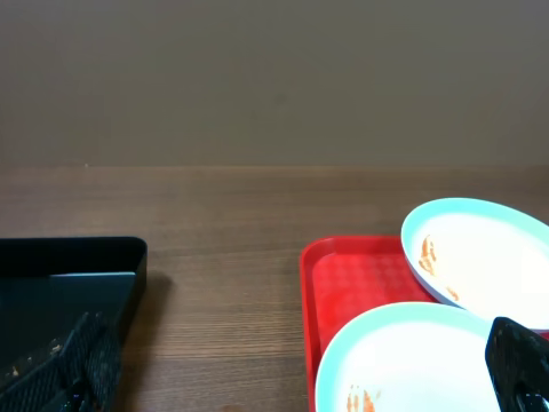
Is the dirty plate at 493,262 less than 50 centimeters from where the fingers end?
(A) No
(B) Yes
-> (B)
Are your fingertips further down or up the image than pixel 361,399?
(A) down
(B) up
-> (B)
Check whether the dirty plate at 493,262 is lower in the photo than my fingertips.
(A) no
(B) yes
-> (A)
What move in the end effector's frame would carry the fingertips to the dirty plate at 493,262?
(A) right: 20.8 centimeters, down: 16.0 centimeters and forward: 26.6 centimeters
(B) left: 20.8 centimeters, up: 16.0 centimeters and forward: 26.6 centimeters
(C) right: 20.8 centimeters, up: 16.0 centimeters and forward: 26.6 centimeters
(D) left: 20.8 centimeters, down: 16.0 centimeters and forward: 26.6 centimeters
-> (A)
